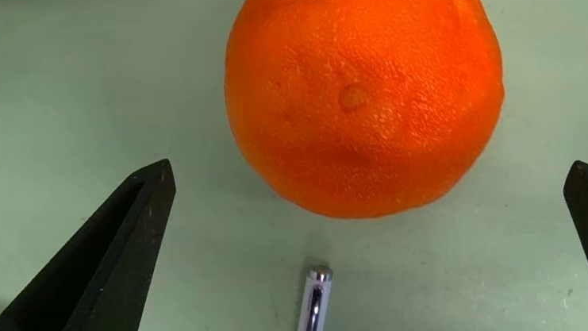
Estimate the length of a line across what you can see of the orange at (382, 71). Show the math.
True span ≈ 6.2 cm
Edges: (225, 83), (500, 63)
Span in pixels = √((500 − 225)² + (83 − 63)²) = 276 px
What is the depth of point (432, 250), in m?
0.196
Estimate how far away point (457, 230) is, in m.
0.195
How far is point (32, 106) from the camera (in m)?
0.197
